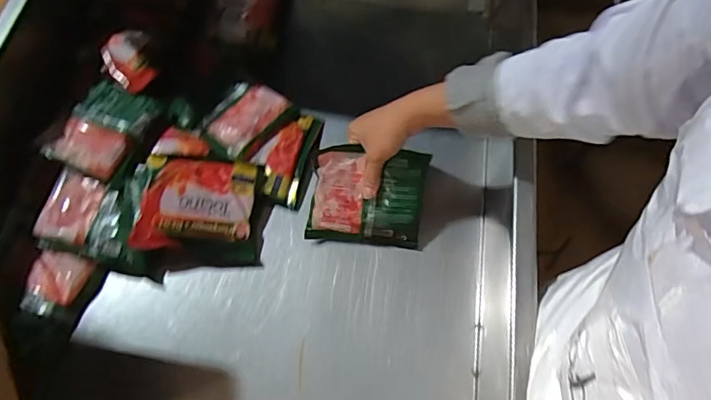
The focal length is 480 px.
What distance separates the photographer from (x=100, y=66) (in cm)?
69.9

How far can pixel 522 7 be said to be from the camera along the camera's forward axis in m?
0.60

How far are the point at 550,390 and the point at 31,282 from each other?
1.919ft

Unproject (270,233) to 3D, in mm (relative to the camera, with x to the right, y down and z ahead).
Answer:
(-114, 44, 650)

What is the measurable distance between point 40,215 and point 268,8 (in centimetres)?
43.1

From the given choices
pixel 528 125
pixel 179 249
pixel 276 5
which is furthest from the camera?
pixel 276 5

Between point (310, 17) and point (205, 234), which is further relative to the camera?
point (310, 17)

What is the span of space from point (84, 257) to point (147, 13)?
1.167 ft

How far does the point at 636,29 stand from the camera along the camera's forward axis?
1.100 feet

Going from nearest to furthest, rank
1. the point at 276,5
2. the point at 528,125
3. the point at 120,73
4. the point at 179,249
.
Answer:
the point at 528,125 → the point at 179,249 → the point at 120,73 → the point at 276,5

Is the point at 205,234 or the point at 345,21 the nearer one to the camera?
the point at 205,234

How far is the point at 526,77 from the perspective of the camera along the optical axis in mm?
436

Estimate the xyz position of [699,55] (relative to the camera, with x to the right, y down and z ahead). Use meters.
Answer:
(0.195, -0.082, 0.268)

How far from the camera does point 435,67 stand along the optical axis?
792mm

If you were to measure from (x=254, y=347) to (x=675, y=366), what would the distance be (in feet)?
1.67

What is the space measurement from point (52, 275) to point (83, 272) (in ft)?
0.11

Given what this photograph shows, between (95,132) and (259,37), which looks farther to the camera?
(259,37)

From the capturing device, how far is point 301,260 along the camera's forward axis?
2.096ft

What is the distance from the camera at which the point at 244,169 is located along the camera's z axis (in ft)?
2.12

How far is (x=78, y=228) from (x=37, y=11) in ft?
0.96

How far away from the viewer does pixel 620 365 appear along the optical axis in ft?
0.74

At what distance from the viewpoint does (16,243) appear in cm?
62.0

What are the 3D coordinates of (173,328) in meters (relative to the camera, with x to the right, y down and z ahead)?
(-0.226, 0.160, 0.610)
